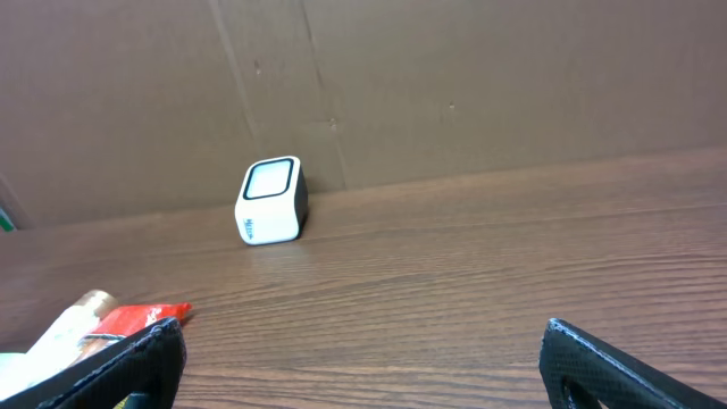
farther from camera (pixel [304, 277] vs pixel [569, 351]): pixel [304, 277]
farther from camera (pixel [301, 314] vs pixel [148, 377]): pixel [301, 314]
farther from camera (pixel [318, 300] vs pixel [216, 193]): pixel [216, 193]
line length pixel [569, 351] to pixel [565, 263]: 33.8 centimetres
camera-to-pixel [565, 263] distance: 37.6 centimetres
